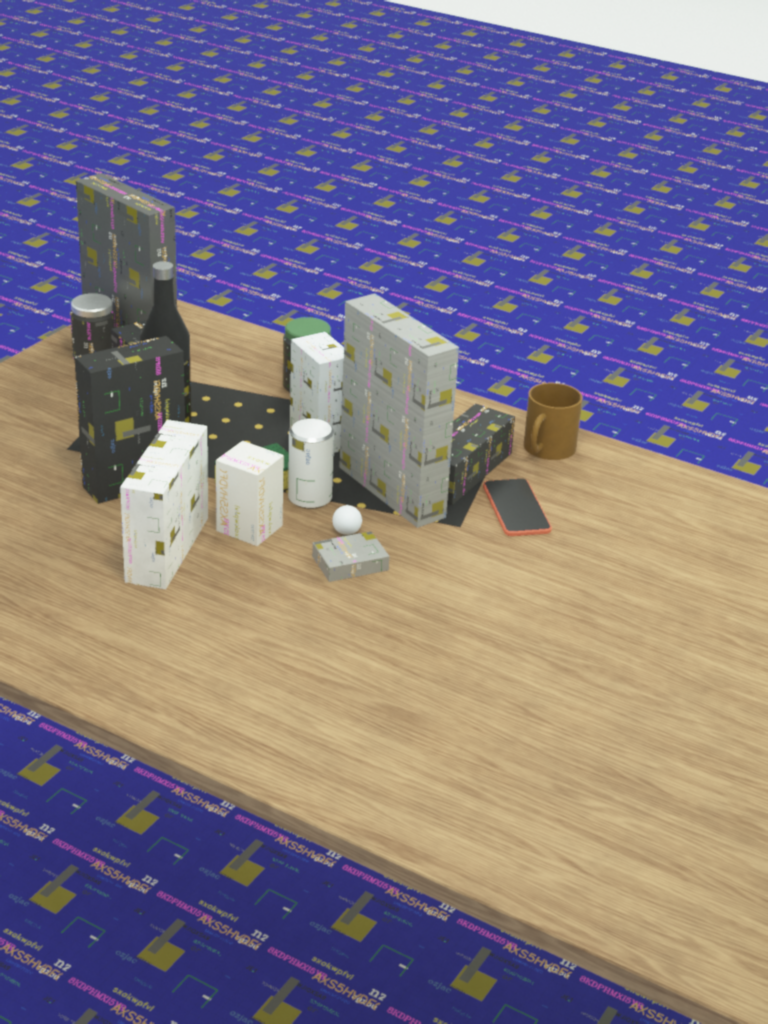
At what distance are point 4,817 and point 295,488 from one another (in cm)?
93.4

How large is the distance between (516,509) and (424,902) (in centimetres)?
76.0

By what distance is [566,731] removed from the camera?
83.56 inches

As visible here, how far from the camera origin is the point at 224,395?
282.3cm

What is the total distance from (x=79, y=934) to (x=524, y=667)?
101.1cm

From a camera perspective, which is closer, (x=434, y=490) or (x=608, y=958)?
(x=608, y=958)

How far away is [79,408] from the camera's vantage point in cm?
247.9

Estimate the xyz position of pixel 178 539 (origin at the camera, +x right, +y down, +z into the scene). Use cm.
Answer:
(-28.8, 3.9, 236.6)

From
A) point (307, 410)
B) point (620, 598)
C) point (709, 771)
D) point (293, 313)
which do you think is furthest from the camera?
point (293, 313)

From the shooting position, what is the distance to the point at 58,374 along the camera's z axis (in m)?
2.860

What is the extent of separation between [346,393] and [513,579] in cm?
39.8

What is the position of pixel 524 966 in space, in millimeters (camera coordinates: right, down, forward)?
(230, 745, 2769)

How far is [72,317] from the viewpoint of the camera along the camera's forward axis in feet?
9.346

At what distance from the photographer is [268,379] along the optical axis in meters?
2.878

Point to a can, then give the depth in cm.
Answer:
(310, 463), 248.8 cm

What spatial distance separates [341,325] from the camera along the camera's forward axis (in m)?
4.740

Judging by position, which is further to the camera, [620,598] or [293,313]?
[293,313]

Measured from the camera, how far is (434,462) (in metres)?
2.459

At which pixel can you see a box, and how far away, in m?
(350, 556), 2.387 m
